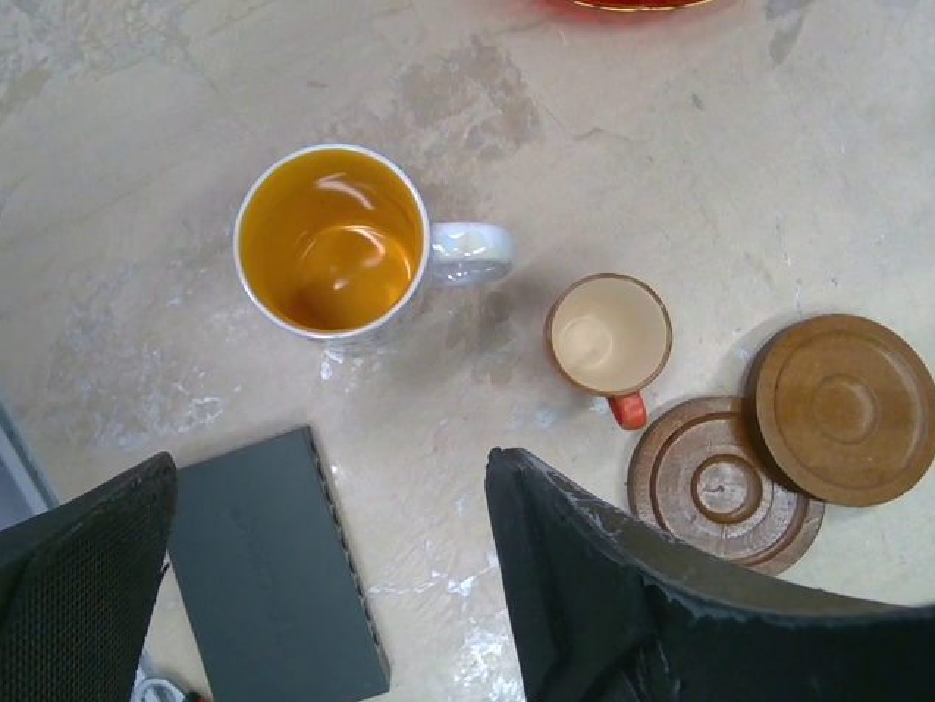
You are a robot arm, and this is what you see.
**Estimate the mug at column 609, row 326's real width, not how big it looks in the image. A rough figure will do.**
Approximately 64 millimeters.

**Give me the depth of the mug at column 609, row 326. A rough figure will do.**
Somewhere near 330 millimeters.

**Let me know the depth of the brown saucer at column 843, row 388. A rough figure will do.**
It's roughly 360 millimeters from the lens.

